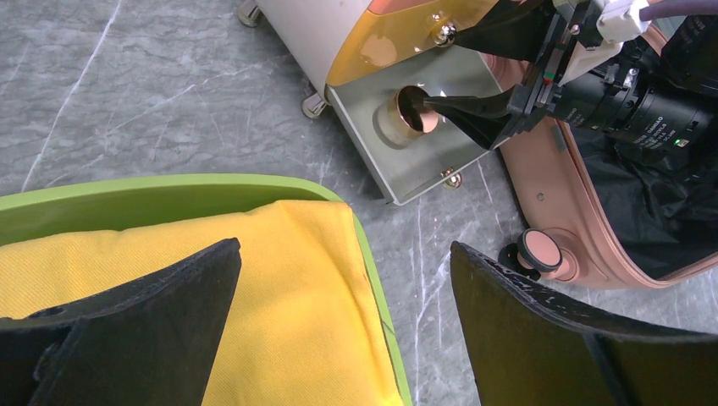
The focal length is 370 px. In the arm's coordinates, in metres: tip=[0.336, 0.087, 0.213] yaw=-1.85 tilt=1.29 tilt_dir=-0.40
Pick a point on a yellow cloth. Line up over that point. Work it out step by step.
Yellow cloth: pixel (302, 353)
Spot straight below the gripper: (278, 289)
Gap right in the picture ≈ 0.019 m
Gap up in the picture ≈ -0.041 m
Picture right, in the arm's axes = (cos(yaw), sin(yaw)) = (cos(-1.85), sin(-1.85)) = (-0.276, -0.961)
Picture up, in the arm's axes = (-sin(yaw), cos(yaw)) = (0.961, -0.276)
Move = gap right × picture right + gap up × picture up = 0.019 × (-0.276, -0.961) + (-0.041) × (0.961, -0.276) = (-0.045, -0.007) m
New position = tip + move = (0.336, 0.087) + (-0.045, -0.007) = (0.291, 0.080) m
Length of the move = √((-0.045)² + (-0.007)²) = 0.046 m
Already lined up (within 0.02 m)? 0.046 ≥ 0.02, so no
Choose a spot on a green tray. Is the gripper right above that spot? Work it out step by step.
Green tray: pixel (135, 202)
Spot straight below the gripper: (278, 289)
Gap right in the picture ≈ -0.099 m
Gap up in the picture ≈ 0.049 m
Picture right, in the arm's axes = (cos(yaw), sin(yaw)) = (cos(-1.85), sin(-1.85)) = (-0.276, -0.961)
Picture up, in the arm's axes = (-sin(yaw), cos(yaw)) = (0.961, -0.276)
Move = gap right × picture right + gap up × picture up = -0.099 × (-0.276, -0.961) + 0.049 × (0.961, -0.276) = (0.074, 0.082) m
New position = tip + move = (0.336, 0.087) + (0.074, 0.082) = (0.410, 0.169) m
Length of the move = √(0.074² + 0.082²) = 0.110 m
Lined up (within 0.02 m)? 0.110 ≥ 0.02, so no
